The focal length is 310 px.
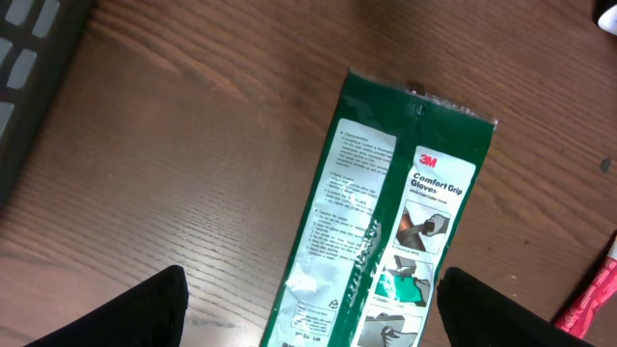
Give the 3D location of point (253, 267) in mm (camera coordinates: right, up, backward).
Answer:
(-50, -81, -270)

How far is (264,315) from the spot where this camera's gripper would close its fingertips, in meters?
0.203

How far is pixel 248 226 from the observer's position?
26.7cm

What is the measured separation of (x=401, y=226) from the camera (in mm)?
263

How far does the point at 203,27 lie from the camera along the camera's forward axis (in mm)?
256

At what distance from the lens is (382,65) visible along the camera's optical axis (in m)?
0.273

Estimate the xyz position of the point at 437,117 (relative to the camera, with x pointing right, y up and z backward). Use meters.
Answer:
(0.109, 0.049, -0.268)

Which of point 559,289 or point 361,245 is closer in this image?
point 361,245

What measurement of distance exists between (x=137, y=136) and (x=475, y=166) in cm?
28.8

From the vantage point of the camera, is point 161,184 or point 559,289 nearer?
point 161,184

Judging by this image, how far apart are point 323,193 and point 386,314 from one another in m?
0.118

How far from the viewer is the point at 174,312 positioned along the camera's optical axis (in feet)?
0.294

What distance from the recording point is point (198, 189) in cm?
26.1

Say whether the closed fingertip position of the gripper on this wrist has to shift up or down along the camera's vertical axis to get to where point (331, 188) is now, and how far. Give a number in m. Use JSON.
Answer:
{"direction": "up", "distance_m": 0.022}

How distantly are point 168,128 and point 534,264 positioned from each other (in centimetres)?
35.7

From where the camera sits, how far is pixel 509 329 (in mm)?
64

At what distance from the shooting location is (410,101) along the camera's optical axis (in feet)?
0.880

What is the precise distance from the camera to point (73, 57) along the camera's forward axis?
24.6 centimetres

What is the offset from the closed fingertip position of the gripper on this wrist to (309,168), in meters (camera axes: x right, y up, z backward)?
(0.000, 0.039, -0.175)

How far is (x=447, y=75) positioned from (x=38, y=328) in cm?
40.8

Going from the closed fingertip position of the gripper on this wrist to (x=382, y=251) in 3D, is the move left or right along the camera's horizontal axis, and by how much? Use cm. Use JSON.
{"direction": "right", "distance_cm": 6.1}

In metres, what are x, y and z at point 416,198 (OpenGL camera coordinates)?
(0.090, -0.020, -0.265)

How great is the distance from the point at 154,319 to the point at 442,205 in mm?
247

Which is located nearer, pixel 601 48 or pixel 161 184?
pixel 161 184

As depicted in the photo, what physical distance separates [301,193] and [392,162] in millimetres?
82
